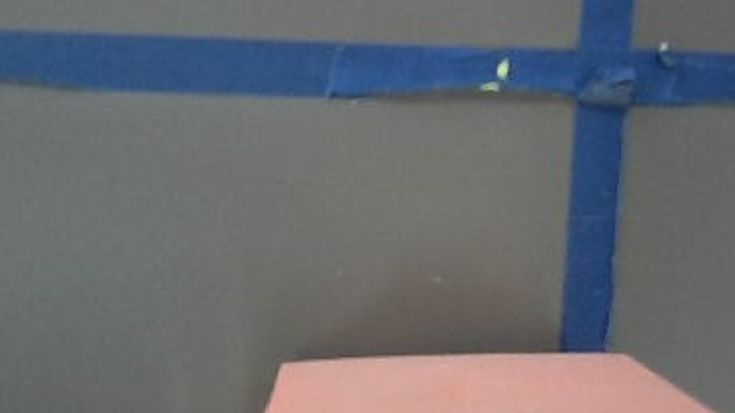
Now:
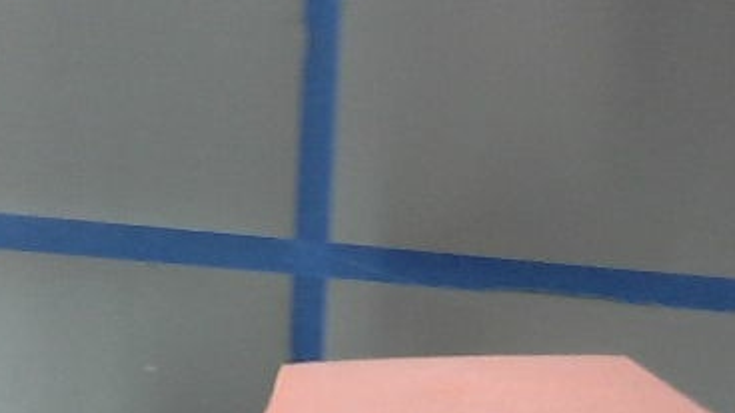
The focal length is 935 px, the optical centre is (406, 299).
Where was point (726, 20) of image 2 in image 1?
out of view
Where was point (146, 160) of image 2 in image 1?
out of view
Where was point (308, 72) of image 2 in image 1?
out of view
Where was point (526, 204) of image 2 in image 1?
out of view
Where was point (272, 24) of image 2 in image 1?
out of view
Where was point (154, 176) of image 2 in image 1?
out of view
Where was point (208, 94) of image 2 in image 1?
out of view
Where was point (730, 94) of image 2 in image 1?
out of view
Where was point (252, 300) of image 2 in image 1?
out of view
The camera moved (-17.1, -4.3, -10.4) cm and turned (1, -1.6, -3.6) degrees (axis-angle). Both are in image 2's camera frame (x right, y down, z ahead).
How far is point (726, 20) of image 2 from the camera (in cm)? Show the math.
Match in image 1: out of view, so can't triangulate
Depth by eye ≈ 26.1 cm
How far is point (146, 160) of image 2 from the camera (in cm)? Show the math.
Match in image 1: out of view, so can't triangulate
Depth by eye ≈ 25.8 cm
